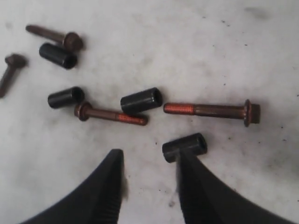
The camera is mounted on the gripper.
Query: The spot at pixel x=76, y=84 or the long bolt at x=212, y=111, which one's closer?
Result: the long bolt at x=212, y=111
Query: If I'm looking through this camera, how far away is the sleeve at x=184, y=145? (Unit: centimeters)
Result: 19.1 cm
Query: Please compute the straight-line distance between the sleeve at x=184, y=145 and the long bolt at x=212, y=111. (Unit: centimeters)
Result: 3.7 cm
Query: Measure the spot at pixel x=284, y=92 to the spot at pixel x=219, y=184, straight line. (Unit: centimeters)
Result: 11.7 cm
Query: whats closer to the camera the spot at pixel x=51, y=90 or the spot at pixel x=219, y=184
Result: the spot at pixel x=219, y=184
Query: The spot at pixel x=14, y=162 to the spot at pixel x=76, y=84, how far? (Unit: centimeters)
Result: 15.3 cm
